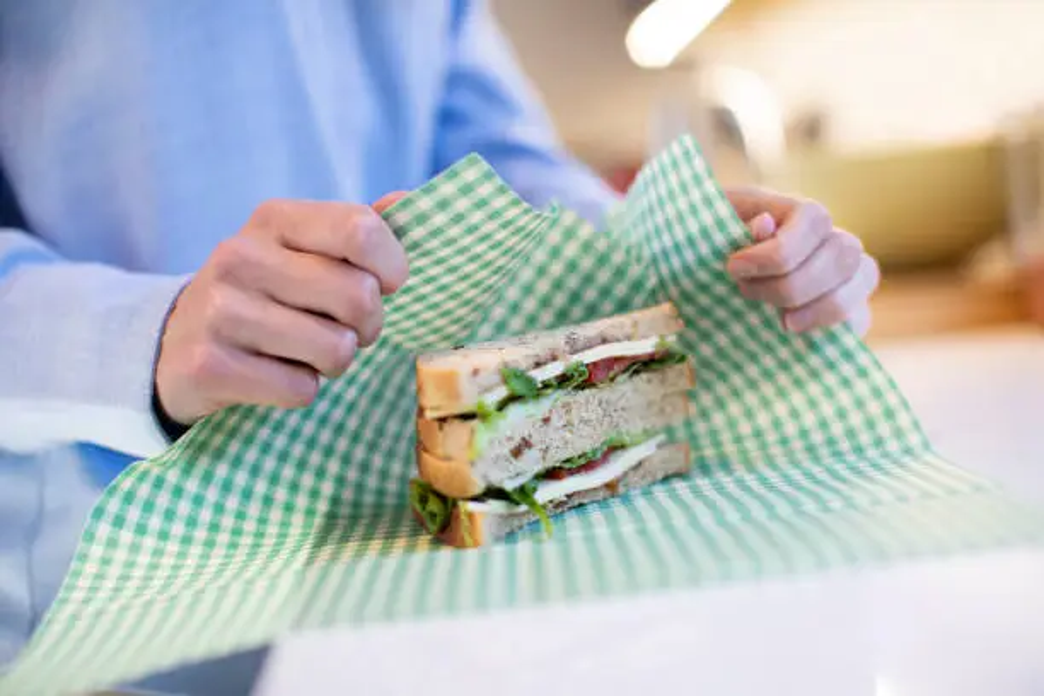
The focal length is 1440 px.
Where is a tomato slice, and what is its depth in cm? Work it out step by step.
Pixel: (613, 367)
Opposite edges: (587, 376), (657, 353)
Span in pixels = sqrt((657 - 587)^2 + (376 - 353)^2) = 74 px
Real span ≈ 2.9 cm
Distance from the camera = focal length * real span / span in pixels = 1440 * 2.9 / 74 = 56.4 cm
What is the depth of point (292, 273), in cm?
46.9
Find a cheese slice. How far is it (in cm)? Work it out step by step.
Pixel: (577, 480)
Opposite edges: (468, 509), (666, 439)
Span in pixels = sqrt((666 - 468)^2 + (509 - 439)^2) = 210 px
Real span ≈ 8.3 cm
Distance from the camera = focal length * real span / span in pixels = 1440 * 8.3 / 210 = 56.9 cm
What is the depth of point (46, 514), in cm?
54.1
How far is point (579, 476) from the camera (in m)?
0.564
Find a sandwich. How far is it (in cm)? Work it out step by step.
Pixel: (546, 423)
Opposite edges: (410, 485), (690, 362)
Span in pixels = sqrt((690 - 410)^2 + (485 - 362)^2) = 306 px
Real span ≈ 11.8 cm
Distance from the camera = focal length * real span / span in pixels = 1440 * 11.8 / 306 = 55.5 cm
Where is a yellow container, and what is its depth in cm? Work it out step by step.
Pixel: (908, 198)
Opposite edges: (766, 185), (1005, 207)
Span in pixels = sqrt((1005 - 766)^2 + (207 - 185)^2) = 240 px
Real span ≈ 20.1 cm
Distance from the camera = focal length * real span / span in pixels = 1440 * 20.1 / 240 = 120.6 cm
